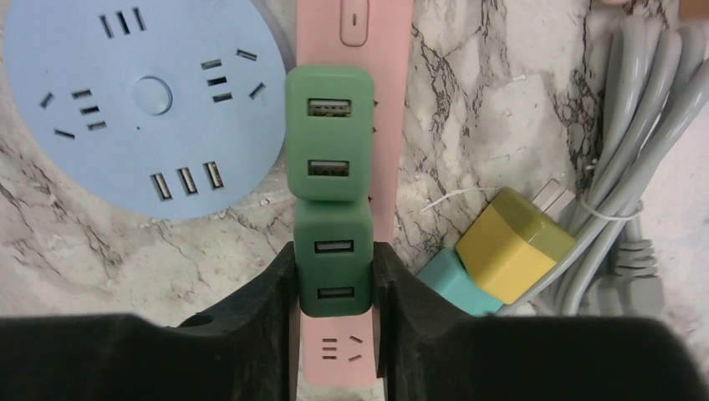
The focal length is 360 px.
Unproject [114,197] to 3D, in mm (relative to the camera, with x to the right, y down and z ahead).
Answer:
(-106, -2, 157)

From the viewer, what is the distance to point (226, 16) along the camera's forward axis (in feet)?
0.434

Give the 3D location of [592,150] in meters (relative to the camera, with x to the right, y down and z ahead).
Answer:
(0.124, -0.027, 0.189)

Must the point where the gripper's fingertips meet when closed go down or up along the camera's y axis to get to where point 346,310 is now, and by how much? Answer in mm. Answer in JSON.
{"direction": "down", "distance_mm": 19}

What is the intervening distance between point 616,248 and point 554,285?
3.8 centimetres

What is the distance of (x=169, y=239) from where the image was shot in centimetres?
19.9

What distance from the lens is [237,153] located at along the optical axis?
0.152 m

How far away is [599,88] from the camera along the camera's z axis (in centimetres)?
17.6

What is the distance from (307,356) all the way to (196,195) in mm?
107

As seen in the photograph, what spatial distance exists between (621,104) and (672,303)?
0.539 ft

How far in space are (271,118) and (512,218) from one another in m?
0.119

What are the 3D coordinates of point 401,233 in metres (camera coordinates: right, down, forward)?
(0.025, 0.017, 0.203)

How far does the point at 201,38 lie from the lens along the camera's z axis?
135 millimetres

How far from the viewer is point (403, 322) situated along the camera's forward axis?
6.8 centimetres

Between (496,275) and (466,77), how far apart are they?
0.311 feet

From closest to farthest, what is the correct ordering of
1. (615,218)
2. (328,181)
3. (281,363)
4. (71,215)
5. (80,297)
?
(281,363) → (328,181) → (615,218) → (71,215) → (80,297)

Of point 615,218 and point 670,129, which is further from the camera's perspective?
point 615,218

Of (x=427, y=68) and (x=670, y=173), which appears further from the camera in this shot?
(x=670, y=173)

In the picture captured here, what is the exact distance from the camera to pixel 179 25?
132 millimetres

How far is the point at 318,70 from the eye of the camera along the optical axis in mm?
102

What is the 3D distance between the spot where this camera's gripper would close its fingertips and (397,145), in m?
0.049

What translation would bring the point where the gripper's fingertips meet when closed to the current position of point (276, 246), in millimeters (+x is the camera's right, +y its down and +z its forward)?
(-38, 6, 54)

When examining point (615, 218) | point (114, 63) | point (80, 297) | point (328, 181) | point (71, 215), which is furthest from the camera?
point (80, 297)

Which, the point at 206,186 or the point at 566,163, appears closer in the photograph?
the point at 206,186

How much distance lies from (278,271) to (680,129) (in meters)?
0.156

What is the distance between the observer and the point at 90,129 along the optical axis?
14.6cm

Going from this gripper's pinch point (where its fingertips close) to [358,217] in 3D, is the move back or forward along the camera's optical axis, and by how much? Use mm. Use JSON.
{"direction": "back", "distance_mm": 33}
